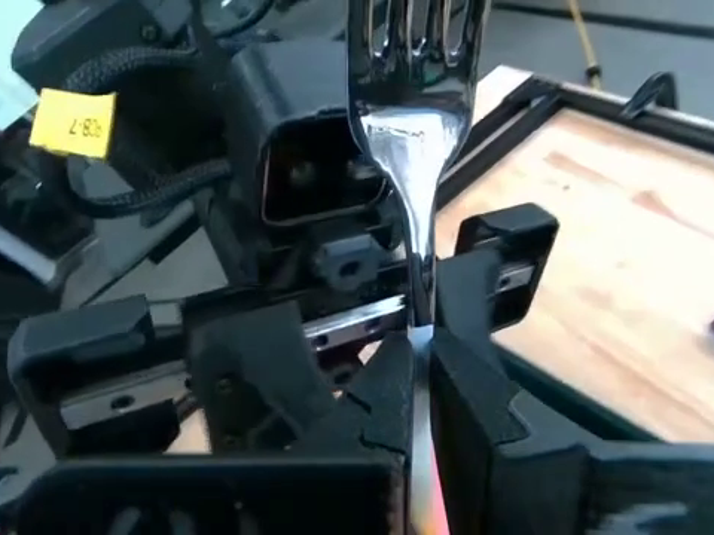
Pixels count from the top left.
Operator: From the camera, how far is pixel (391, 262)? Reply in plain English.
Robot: Seen from the camera, pixel (391, 262) lies at a depth of 17.1 cm.
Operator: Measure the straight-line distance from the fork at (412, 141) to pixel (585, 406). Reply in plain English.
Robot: The straight-line distance between the fork at (412, 141) and pixel (585, 406) is 36.5 cm.
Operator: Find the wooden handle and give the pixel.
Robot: I don't see the wooden handle anywhere in the frame.
